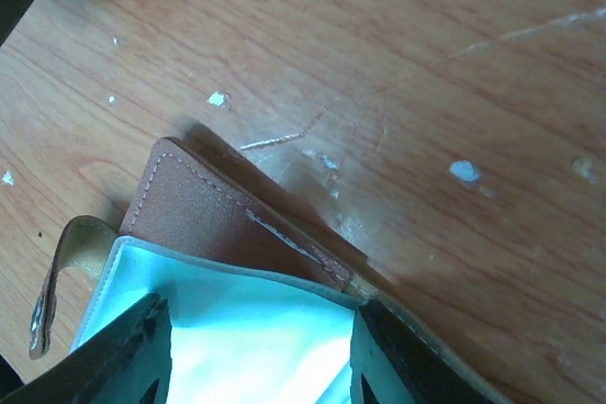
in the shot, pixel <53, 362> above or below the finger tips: below
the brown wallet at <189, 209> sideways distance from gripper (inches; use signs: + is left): +0.8
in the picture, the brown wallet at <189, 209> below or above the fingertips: above
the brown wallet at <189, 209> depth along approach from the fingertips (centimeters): 2.5
